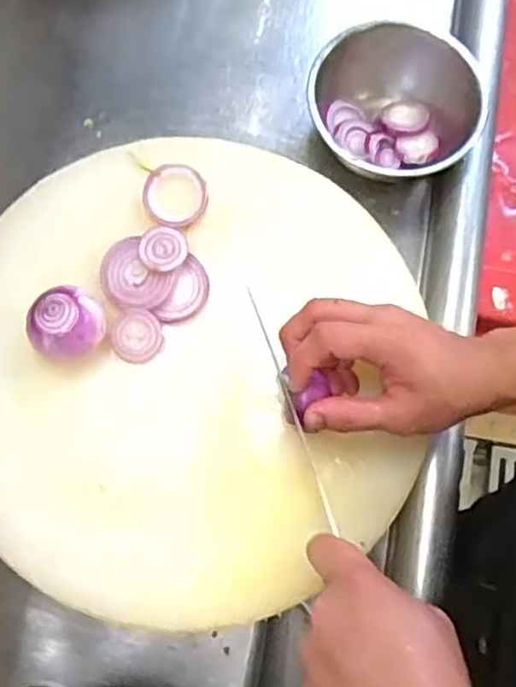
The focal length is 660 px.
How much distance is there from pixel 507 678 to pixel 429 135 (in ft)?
1.442

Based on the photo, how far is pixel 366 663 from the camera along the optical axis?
1.077ft

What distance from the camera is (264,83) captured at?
642mm

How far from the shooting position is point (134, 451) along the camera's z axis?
47.9cm

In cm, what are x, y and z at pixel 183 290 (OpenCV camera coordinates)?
(-5.7, -4.0, 50.4)

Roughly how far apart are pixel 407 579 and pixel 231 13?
0.555 m

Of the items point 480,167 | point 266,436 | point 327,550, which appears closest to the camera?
point 327,550

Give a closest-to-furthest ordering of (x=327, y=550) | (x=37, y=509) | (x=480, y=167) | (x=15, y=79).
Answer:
(x=327, y=550) → (x=37, y=509) → (x=480, y=167) → (x=15, y=79)

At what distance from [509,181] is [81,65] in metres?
0.573

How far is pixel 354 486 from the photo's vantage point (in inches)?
18.55

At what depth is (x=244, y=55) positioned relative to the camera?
25.64 inches

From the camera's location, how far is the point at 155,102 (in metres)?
0.631

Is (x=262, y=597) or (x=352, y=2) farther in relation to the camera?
(x=352, y=2)

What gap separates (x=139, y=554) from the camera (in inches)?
17.66

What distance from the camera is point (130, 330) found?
1.590ft

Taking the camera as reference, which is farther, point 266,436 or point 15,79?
point 15,79

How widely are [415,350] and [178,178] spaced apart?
228mm

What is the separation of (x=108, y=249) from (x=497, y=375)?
291 millimetres

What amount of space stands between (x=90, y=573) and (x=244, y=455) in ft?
0.441

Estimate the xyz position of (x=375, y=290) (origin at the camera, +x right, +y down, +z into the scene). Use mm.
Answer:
(90, -40, 508)

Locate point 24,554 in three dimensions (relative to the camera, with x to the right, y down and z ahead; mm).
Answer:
(-155, 140, 434)

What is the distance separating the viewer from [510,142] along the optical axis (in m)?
0.925

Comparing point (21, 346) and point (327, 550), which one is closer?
point (327, 550)
